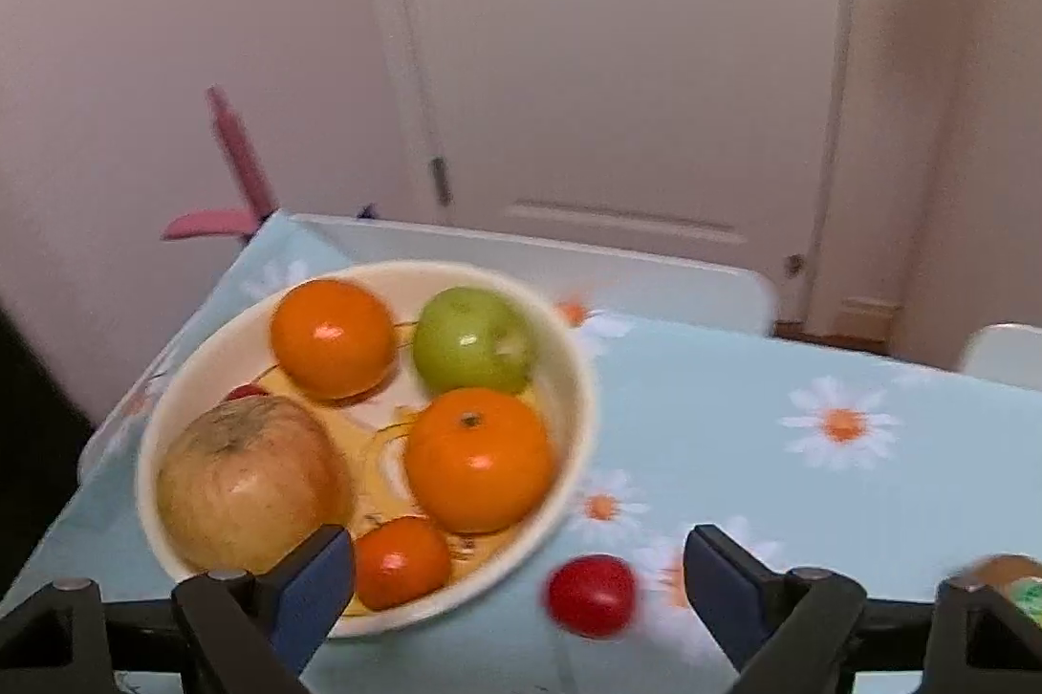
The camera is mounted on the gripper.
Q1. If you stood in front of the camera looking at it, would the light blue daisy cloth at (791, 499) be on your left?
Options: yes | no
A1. yes

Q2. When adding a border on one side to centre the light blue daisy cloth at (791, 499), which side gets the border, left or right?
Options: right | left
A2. right

